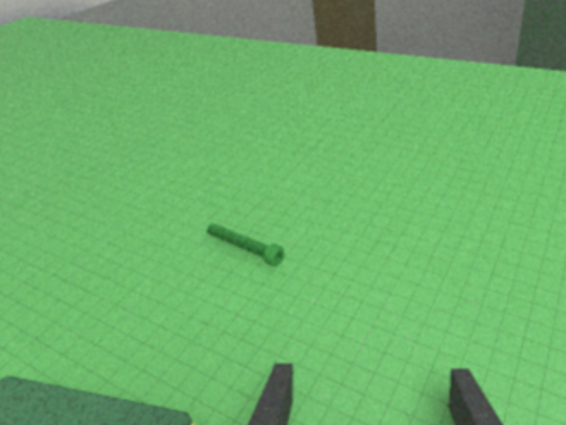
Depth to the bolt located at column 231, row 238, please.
Close to 10.9 in.

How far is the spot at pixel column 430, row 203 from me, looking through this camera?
Close to 11.1 in.

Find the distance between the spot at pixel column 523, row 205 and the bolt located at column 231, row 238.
Roughly 7.1 in in a straight line.

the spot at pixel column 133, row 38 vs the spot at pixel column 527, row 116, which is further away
The spot at pixel column 133, row 38 is the more distant one.

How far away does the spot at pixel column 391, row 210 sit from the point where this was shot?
Roughly 11.1 in.

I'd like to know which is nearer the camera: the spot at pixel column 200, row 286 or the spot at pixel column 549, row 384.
the spot at pixel column 549, row 384

